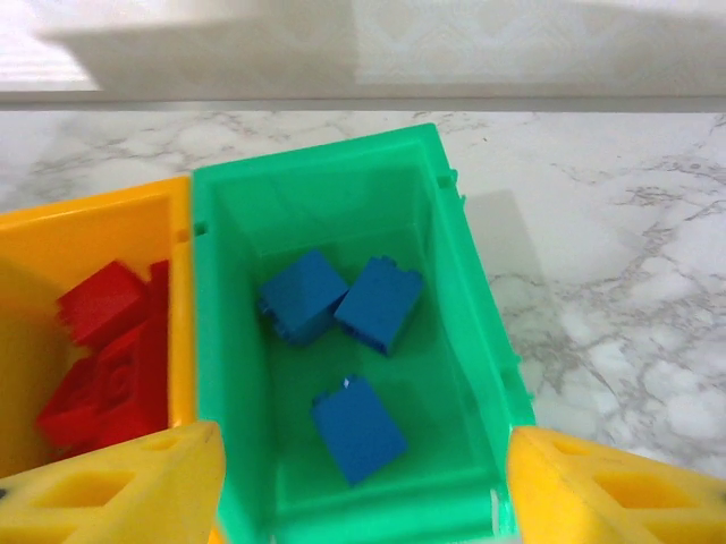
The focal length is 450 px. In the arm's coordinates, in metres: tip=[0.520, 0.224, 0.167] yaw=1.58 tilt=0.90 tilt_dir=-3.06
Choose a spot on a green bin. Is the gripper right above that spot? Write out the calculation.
Green bin: at (464, 295)
Where the gripper would land: (395, 477)
Gap right in the picture ≈ 0.034 m
Gap up in the picture ≈ 0.066 m
Picture right, in the arm's axes = (cos(yaw), sin(yaw)) = (cos(1.58), sin(1.58)) = (-0.009, 1.000)
Picture up, in the arm's axes = (-sin(yaw), cos(yaw)) = (-1.000, -0.009)
Move = gap right × picture right + gap up × picture up = 0.034 × (-0.009, 1.000) + 0.066 × (-1.000, -0.009) = (-0.066, 0.033) m
New position = tip + move = (0.520, 0.224) + (-0.066, 0.033) = (0.454, 0.257) m
Distance to move = √((-0.066)² + 0.033²) = 0.074 m
Lined up (within 0.02 m)? 0.074 ≥ 0.02, so no
